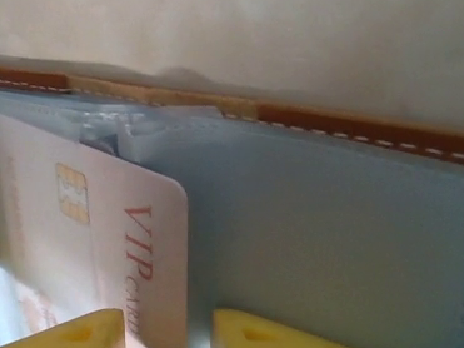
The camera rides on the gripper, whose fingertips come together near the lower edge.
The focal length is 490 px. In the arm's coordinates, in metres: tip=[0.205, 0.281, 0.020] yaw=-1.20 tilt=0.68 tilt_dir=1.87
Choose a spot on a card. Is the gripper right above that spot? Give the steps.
Card: pixel (96, 242)
Spot straight below the gripper: (173, 328)
Error right in the picture ~ -0.019 m
Error up in the picture ~ 0.012 m
Picture right, in the arm's axes = (cos(yaw), sin(yaw)) = (cos(-1.20), sin(-1.20)) = (0.362, -0.932)
Picture up, in the arm's axes = (-sin(yaw), cos(yaw)) = (0.932, 0.362)
Move = error right * picture right + error up * picture up = -0.019 * (0.362, -0.932) + 0.012 * (0.932, 0.362) = (0.004, 0.022) m
Goal = tip + move = (0.205, 0.281) + (0.004, 0.022) = (0.209, 0.303) m
Length of the move = sqrt(0.004**2 + 0.022**2) = 0.022 m
Lined up (within 0.02 m)? 0.022 >= 0.02, so no
